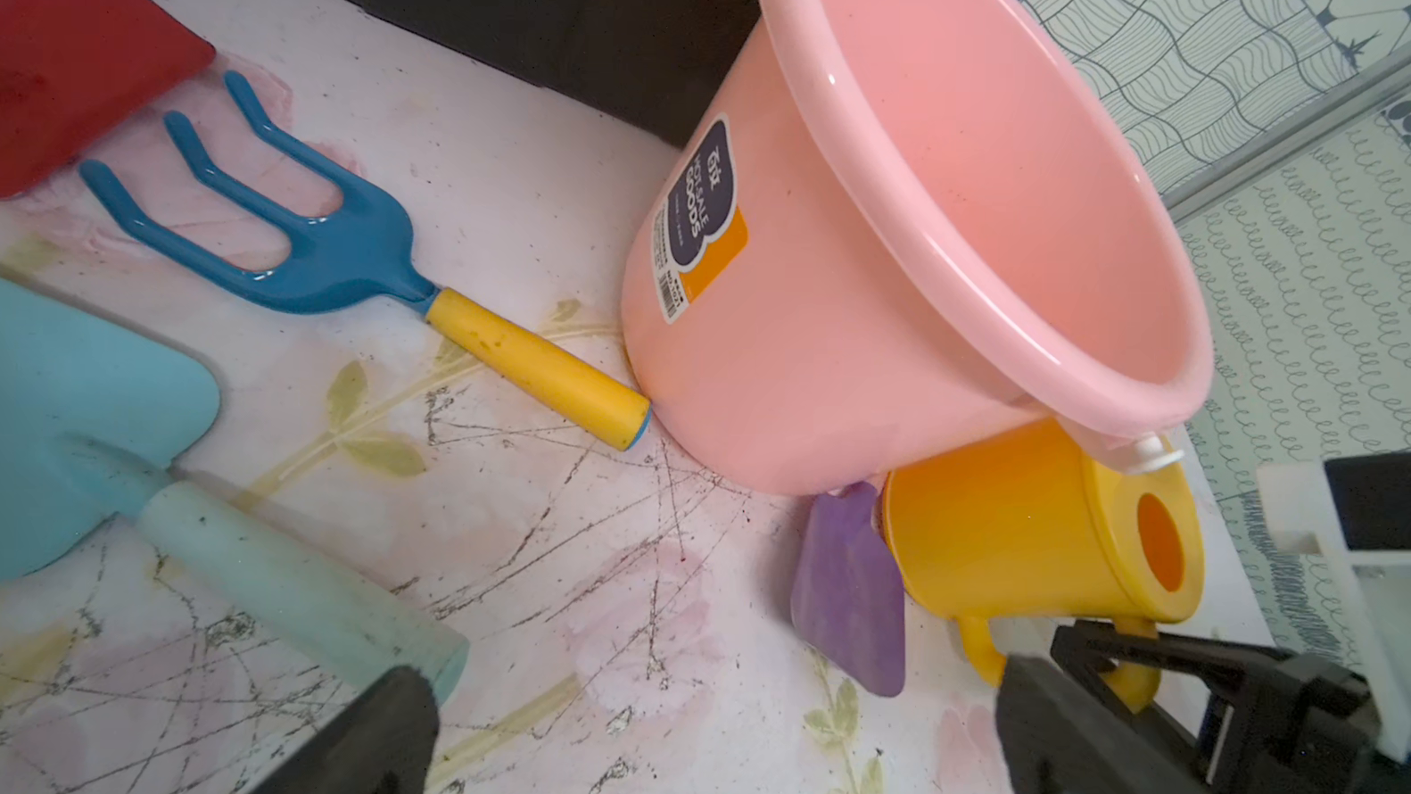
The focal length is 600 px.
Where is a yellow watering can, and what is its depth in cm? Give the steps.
Position in the image: (1038, 539)
Edges: (908, 591), (1191, 496)
Size in the image = sqrt((1191 - 908)^2 + (591 - 496)^2) = 299 px
Physical size ≈ 14.8 cm
Depth = focal length * physical size / size in the image = 600 * 14.8 / 299 = 29.7 cm
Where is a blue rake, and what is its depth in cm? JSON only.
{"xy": [317, 252], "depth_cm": 24.2}
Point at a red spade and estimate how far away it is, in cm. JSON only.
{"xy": [20, 66], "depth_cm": 21.2}
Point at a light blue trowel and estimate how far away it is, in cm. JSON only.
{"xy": [28, 410], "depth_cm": 18.2}
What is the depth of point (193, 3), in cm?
26.5
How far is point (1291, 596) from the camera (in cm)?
61.1
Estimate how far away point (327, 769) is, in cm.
7.2
